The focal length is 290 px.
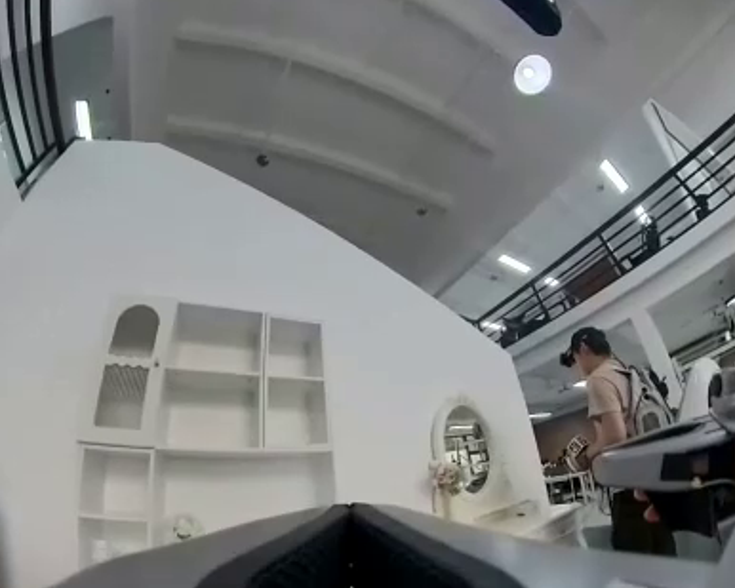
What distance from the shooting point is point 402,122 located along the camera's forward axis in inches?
177.74

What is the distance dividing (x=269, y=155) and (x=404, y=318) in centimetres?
407.0

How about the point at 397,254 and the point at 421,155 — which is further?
the point at 397,254

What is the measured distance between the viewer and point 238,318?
1304mm

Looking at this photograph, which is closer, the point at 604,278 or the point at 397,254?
the point at 604,278

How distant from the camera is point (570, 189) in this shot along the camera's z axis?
485.7cm

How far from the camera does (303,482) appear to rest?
1118mm

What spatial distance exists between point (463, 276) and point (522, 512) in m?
4.99

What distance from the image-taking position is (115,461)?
807 millimetres

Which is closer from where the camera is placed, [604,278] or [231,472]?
[231,472]

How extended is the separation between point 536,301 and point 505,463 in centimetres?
393.4

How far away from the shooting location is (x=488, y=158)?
4.80m

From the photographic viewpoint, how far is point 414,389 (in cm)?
176.0

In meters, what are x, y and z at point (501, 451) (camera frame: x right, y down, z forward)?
(1.011, 1.110, 1.785)

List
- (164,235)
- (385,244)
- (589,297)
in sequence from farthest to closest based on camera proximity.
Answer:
1. (385,244)
2. (589,297)
3. (164,235)

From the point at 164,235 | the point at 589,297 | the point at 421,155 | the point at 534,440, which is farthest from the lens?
the point at 421,155

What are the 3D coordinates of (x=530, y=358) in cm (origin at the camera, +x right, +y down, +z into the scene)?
(287.3, 102.3, 461.1)

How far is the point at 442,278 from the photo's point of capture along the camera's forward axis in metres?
6.12

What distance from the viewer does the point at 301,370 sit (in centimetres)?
148.3

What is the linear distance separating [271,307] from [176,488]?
41.99 inches

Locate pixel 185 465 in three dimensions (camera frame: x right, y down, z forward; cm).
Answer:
(-78.3, 69.2, 93.8)

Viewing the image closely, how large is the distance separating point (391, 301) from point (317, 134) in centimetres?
373.3

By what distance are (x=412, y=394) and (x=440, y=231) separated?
4.68 meters
